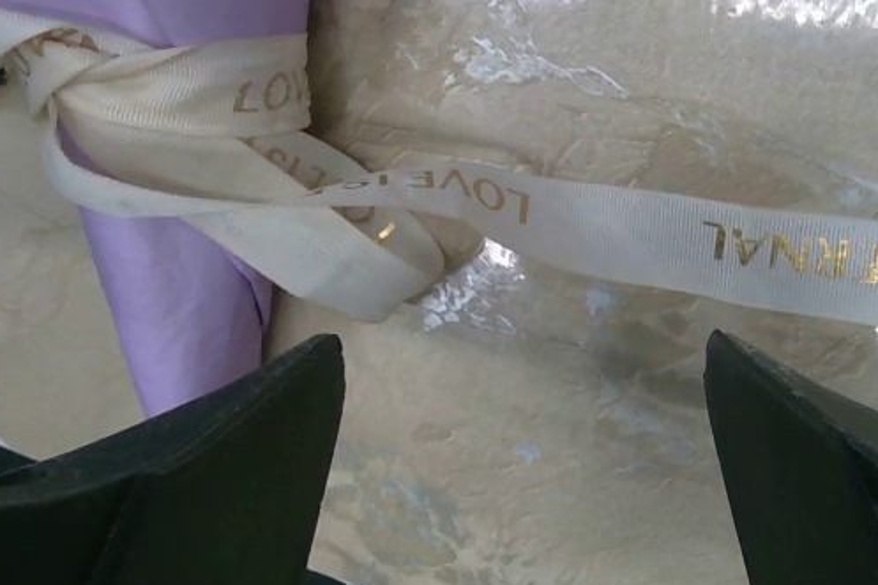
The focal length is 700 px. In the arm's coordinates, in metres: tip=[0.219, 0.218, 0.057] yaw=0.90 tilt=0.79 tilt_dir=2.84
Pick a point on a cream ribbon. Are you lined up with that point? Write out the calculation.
Cream ribbon: pixel (168, 135)
Going straight down, the gripper lands at: (584, 305)
Offset right in the image ≈ -0.087 m
Offset up in the image ≈ 0.046 m
Image right, in the arm's axes = (cos(yaw), sin(yaw)) = (cos(0.90), sin(0.90)) = (0.622, 0.783)
Image up, in the arm's axes = (-sin(yaw), cos(yaw)) = (-0.783, 0.622)
Move = offset right · image right + offset up · image up = -0.087 · (0.622, 0.783) + 0.046 · (-0.783, 0.622) = (-0.090, -0.040) m
New position = tip + move = (0.219, 0.218) + (-0.090, -0.040) = (0.129, 0.178) m
Distance to move = √((-0.090)² + (-0.040)²) = 0.098 m
Lined up (within 0.02 m)? 0.098 ≥ 0.02, so no
